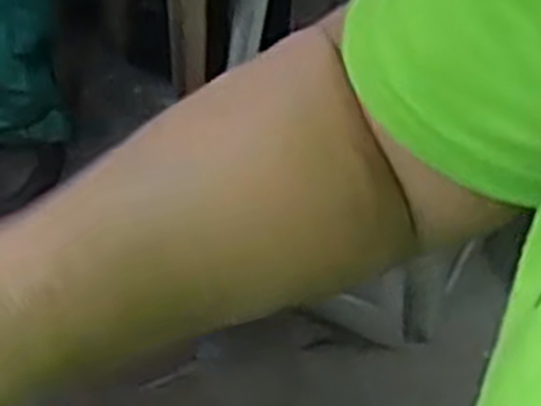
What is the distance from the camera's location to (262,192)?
33.8 centimetres

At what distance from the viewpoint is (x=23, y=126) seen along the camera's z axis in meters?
1.615

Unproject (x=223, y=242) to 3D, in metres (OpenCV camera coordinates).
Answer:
(-0.015, 0.012, 0.333)

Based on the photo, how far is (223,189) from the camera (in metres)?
0.334

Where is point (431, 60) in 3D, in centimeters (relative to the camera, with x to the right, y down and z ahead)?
(4.6, -4.1, 31.8)

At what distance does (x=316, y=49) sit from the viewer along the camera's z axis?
1.248 feet

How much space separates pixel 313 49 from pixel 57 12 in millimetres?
1314

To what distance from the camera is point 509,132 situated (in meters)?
0.318

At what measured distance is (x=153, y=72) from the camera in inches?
71.78

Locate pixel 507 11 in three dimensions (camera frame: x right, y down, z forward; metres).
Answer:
(0.061, -0.050, 0.288)

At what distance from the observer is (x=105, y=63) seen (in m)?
1.725

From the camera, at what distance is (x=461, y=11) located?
0.300 m

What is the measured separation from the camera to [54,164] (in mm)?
1652
